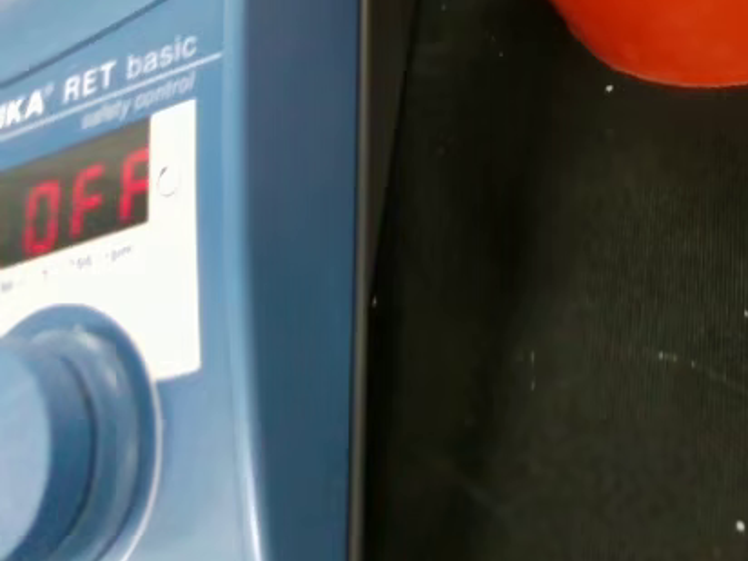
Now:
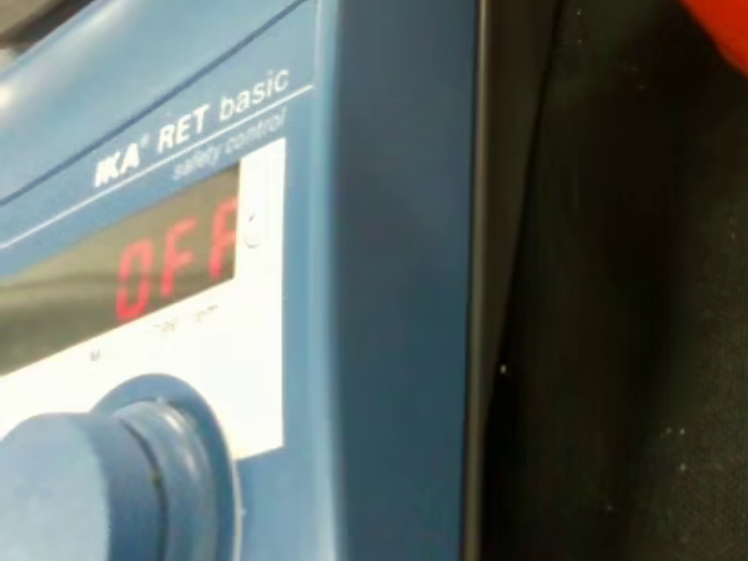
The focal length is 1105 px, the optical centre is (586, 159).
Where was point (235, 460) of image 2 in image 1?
[154, 379]
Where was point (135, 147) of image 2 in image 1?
[39, 95]
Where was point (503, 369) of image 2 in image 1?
[374, 302]
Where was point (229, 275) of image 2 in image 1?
[142, 219]
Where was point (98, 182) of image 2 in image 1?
[2, 124]
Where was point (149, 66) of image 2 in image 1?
[50, 20]
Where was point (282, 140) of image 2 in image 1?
[192, 101]
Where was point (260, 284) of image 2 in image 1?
[174, 229]
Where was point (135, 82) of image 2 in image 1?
[35, 34]
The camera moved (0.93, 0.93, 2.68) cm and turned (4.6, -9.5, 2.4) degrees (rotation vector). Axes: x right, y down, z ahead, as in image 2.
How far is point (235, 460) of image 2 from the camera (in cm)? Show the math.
In image 1: (154, 379)
Lens distortion: small
Without the rotation = (154, 379) rotated by (-4.6, 9.5, -2.4) degrees = (359, 474)
Parallax in x = 359 - 235 = 124 px
Pixels from centre = 359 - 586 = -227 px
Depth = (focal length * move right - pixels from centre * move ahead) / parallax = (1105 * 0.93 - (-227) * 2.68) / 124 = (1027.65 - (-608.36)) / 124 = 1636.01 / 124 = 13.2 cm
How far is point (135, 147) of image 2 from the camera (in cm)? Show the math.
In image 1: (39, 95)
Lens distortion: too large to triangulate
Depth: about 16.4 cm
